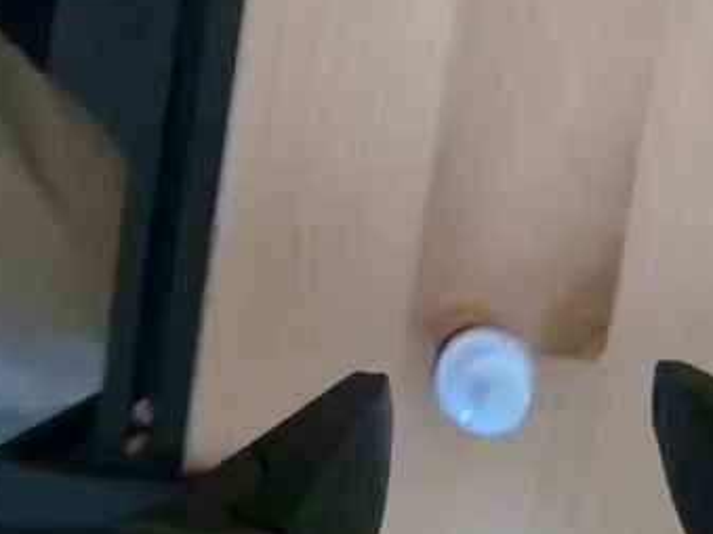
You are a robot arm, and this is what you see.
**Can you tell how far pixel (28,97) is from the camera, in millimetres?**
489

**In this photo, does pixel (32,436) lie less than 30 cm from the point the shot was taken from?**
Yep

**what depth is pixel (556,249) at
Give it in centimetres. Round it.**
15

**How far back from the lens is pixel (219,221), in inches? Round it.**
6

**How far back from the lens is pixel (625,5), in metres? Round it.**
0.15

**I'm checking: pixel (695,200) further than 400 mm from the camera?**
Nope

